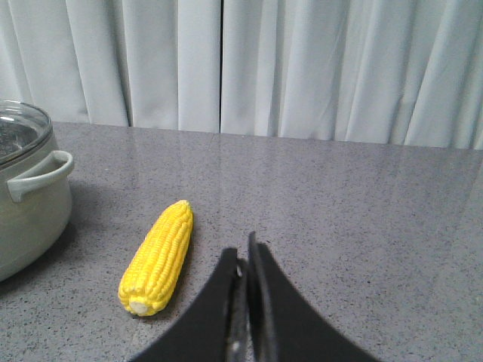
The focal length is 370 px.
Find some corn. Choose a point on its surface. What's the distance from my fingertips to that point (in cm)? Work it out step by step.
Where the fingertips would meet: pixel (248, 274), depth ≈ 11.7 cm
Corn: pixel (148, 282), depth ≈ 35.1 cm
Ahead = object depth - fingertip depth = 35.1 - 11.7 = 23.4 cm
Right of the fingertips ≈ -8.8 cm
Down from the fingertips ≈ 7.2 cm
Straight-line distance = √(ahead² + right² + down²) = √(23.4² + (-8.8)² + 7.2²) = 26.0 cm
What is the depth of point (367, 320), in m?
0.374
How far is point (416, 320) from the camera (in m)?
0.377
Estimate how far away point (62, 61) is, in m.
0.755
